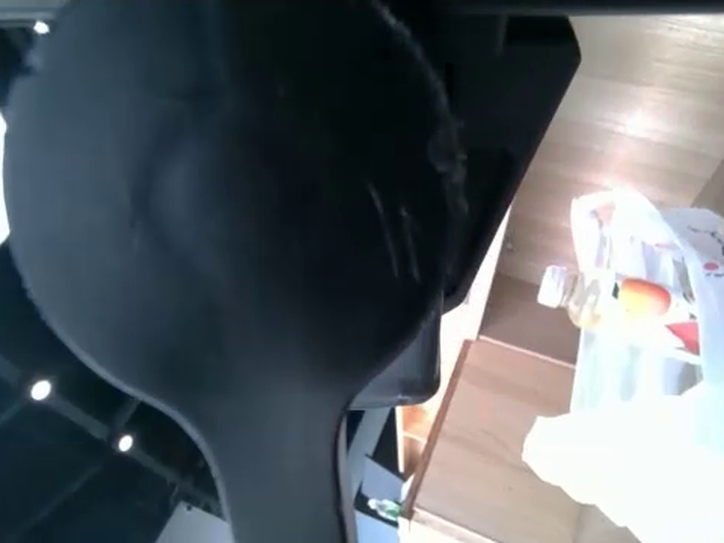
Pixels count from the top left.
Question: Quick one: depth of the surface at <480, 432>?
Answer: About 80.5 centimeters

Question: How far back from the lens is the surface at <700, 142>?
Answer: About 56.6 centimeters

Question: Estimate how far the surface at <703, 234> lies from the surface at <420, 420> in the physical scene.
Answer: About 146.8 centimeters

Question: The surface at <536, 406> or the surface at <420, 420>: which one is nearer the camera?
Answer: The surface at <536, 406>

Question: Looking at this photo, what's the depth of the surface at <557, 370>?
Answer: About 84.3 centimeters

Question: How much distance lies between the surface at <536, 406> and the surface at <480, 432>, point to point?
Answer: About 10.5 centimeters

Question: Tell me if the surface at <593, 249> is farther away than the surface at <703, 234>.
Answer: Yes

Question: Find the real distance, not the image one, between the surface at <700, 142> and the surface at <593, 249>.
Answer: About 19.0 centimeters

